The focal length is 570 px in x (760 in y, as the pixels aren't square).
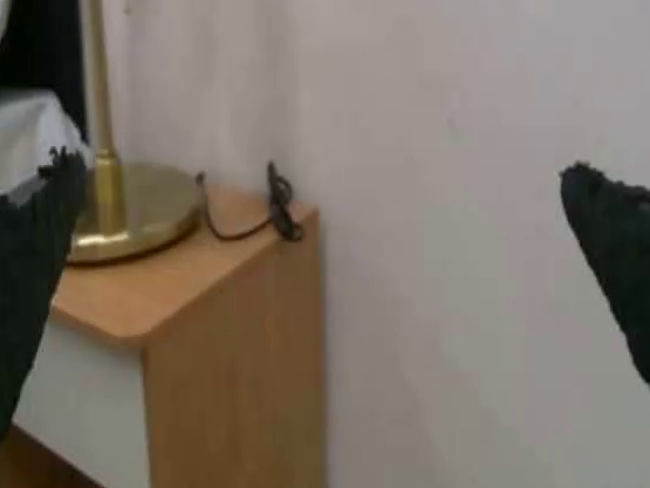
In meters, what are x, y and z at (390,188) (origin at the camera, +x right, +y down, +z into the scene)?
(0.083, -0.055, 0.749)

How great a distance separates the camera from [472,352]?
2.456 feet

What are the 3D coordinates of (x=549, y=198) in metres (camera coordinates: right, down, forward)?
(0.246, -0.040, 0.655)

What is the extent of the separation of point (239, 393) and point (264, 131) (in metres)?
0.296

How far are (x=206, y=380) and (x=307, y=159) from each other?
0.288 m

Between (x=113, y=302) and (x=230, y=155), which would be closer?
(x=113, y=302)

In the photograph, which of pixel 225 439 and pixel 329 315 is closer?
pixel 225 439

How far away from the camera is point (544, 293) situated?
68.6 centimetres

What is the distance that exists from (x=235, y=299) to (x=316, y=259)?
0.177 m

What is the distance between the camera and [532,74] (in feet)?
2.074

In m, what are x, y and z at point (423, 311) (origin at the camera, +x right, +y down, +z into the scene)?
(0.126, 0.064, 0.770)

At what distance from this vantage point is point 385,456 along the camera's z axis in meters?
0.857

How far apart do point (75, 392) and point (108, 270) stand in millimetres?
103

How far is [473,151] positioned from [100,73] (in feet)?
1.500

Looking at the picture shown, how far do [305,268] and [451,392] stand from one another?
22.5 centimetres

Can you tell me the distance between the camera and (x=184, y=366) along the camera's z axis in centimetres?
58.4

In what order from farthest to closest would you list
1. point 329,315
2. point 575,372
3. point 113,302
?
1. point 329,315
2. point 575,372
3. point 113,302

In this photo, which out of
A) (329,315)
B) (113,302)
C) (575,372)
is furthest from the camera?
(329,315)

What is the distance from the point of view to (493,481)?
0.781 meters

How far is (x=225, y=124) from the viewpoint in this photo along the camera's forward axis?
0.859m

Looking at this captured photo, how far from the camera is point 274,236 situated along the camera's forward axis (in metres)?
0.706

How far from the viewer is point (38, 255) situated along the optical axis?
0.099m

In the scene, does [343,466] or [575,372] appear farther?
[343,466]
